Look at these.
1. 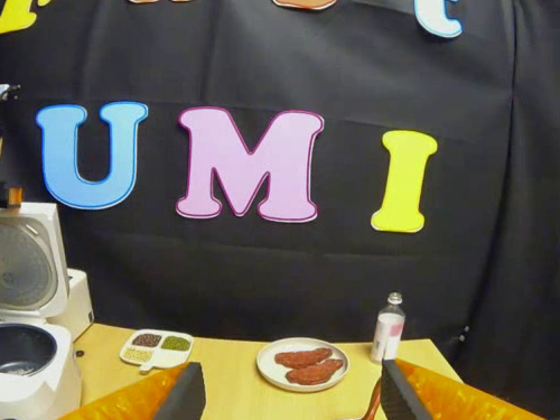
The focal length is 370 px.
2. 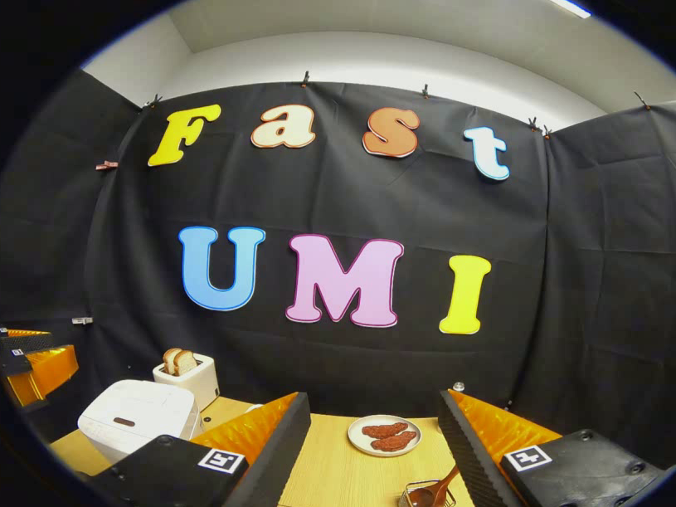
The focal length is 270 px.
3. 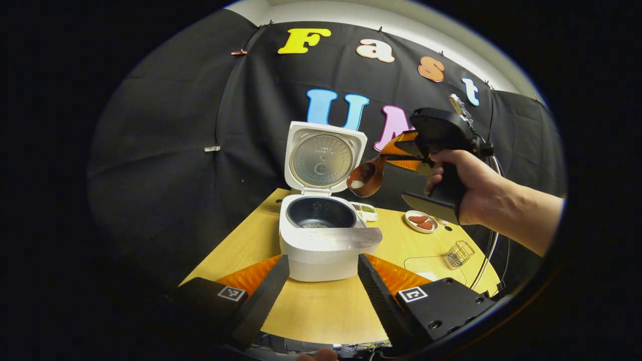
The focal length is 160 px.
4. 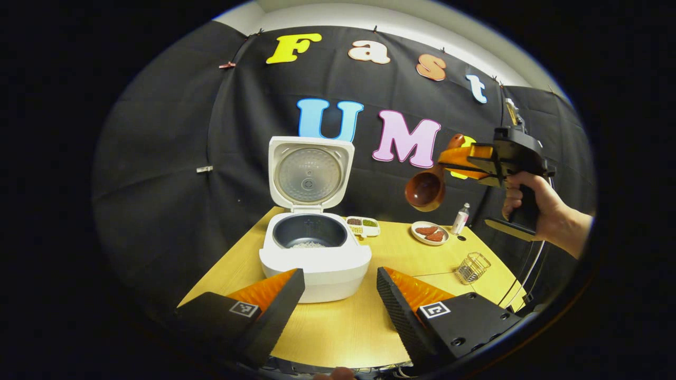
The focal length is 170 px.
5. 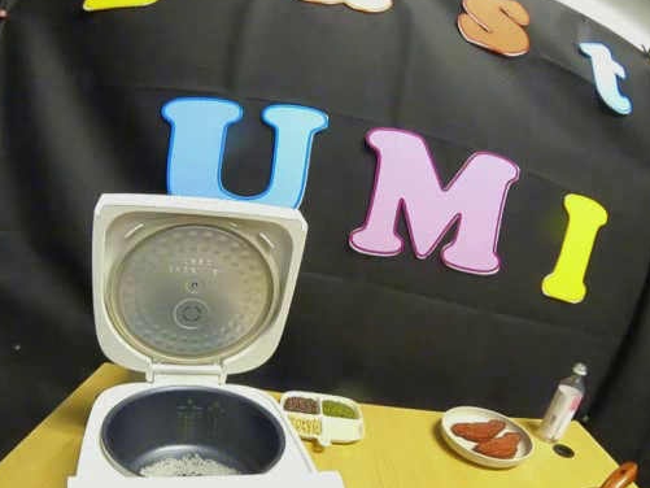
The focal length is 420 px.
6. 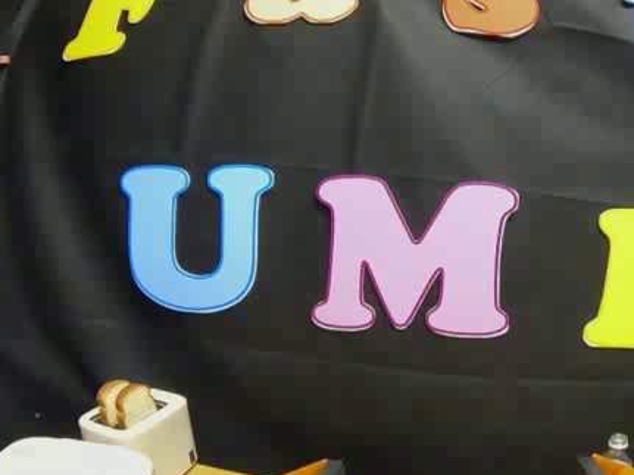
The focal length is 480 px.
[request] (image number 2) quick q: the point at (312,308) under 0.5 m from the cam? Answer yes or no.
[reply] no
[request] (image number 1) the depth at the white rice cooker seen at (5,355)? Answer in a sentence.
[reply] The white rice cooker seen at (5,355) has a depth from the camera of 0.472 m.
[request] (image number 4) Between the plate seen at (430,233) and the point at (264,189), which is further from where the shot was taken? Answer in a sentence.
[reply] Ranking the point at (264,189) and the plate seen at (430,233) by depth, the farther comes out as the point at (264,189).
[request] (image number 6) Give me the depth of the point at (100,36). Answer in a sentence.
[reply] The point at (100,36) lies at roughly 0.918 m from the camera.
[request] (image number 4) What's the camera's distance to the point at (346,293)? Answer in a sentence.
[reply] Looking through the camera, the point at (346,293) is about 0.324 m away.
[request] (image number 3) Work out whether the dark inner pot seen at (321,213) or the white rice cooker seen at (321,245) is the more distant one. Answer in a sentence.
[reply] Of the dark inner pot seen at (321,213) and the white rice cooker seen at (321,245), the one sitting further away is the dark inner pot.
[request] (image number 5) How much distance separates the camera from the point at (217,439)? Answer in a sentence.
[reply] Measured from the camera, the point at (217,439) is 0.462 m away.
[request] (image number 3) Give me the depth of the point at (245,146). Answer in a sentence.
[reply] The camera sees the point at (245,146) at a depth of 0.806 m.
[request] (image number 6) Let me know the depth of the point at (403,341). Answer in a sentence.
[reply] The point at (403,341) sits 0.827 m from the camera.
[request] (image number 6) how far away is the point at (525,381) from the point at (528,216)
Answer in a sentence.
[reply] The real-world distance between the point at (528,216) and the point at (525,381) is approximately 0.352 m.
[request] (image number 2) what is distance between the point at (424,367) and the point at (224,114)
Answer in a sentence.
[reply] The distance of the point at (424,367) from the point at (224,114) is about 1.327 m.
